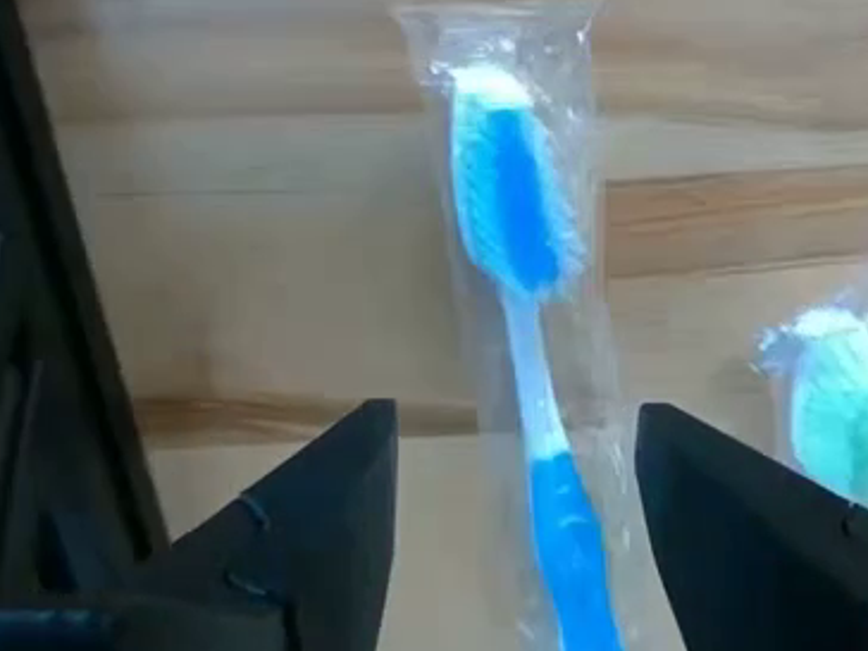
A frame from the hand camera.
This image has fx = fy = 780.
Required end-effector translation to the toothbrush @ <516, 220>? Reply in plain English.
=> About 0.001 metres to the right, 0.027 metres up and 0.015 metres forward.
